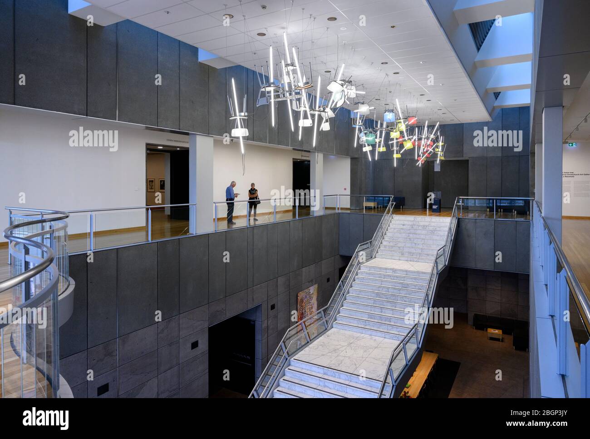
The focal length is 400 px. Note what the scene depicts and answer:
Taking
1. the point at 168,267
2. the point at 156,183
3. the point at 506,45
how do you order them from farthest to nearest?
the point at 156,183, the point at 506,45, the point at 168,267

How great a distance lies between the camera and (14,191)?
8.49m

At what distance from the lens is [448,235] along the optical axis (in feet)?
44.7

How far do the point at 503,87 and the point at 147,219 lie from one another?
12001 mm

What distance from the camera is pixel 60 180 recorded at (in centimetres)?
937

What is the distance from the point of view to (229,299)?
1076 centimetres

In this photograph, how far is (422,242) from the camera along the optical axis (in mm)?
14398

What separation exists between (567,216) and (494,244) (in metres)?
6.73

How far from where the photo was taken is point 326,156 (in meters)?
19.8

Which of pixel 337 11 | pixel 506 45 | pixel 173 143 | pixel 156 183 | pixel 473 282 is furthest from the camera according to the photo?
pixel 473 282

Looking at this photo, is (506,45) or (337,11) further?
(506,45)

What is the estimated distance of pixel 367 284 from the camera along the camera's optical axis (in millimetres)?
12375

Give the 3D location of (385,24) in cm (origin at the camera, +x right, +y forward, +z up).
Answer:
(184, 809, 396)

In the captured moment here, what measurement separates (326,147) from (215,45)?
8.47m

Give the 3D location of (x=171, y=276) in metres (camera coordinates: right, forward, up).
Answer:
(-2.79, 8.97, -1.30)

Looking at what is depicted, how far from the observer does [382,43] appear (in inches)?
359

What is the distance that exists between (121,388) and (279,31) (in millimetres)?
7929

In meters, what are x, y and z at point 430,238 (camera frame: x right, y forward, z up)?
(4.97, 14.52, -0.70)

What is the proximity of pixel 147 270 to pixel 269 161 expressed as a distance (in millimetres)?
9982

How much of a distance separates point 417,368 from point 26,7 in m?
14.2

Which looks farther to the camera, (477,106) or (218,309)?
(477,106)

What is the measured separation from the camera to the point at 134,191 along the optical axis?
11156mm

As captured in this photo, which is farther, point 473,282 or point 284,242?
point 473,282
